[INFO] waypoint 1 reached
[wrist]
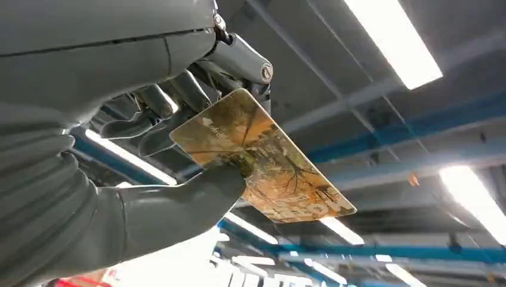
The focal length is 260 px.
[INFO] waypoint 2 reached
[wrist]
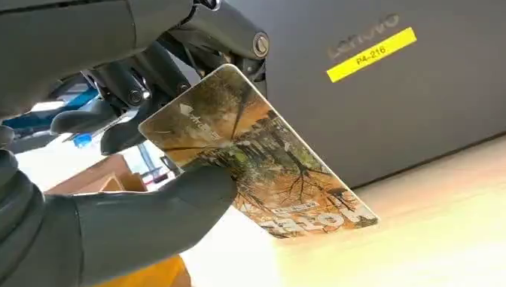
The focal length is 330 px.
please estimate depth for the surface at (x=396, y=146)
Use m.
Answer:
0.30 meters.
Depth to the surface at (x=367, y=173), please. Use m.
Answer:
0.32 meters.
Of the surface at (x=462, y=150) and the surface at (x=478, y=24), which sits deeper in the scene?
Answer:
The surface at (x=462, y=150).
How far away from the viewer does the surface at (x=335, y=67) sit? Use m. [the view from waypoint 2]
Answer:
0.29 meters.
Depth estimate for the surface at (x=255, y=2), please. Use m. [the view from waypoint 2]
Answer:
0.28 meters.
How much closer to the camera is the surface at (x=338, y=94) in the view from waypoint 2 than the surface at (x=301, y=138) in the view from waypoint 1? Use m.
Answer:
2.55 meters.
